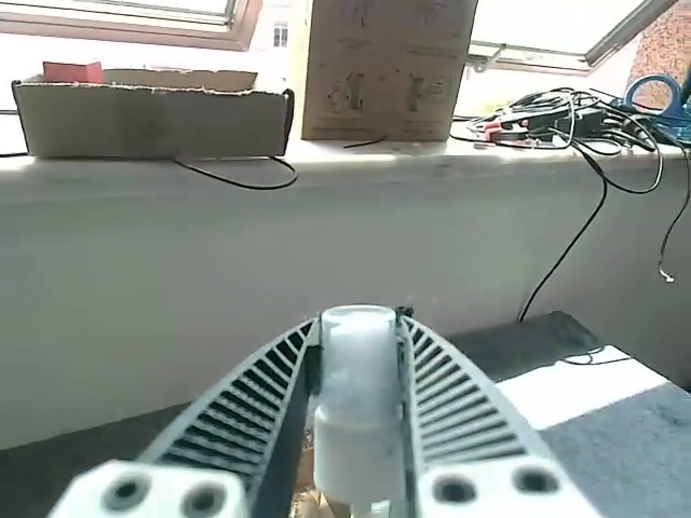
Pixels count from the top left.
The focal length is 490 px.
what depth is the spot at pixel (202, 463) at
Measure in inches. approximately 3.4 in
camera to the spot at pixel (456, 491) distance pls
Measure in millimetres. approximately 76 mm
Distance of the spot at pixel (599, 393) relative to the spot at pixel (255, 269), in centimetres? approximately 43.4 cm
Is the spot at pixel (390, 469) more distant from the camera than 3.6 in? yes
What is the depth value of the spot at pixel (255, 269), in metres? approximately 0.483 m
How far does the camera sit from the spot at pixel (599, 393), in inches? approximately 23.1 in
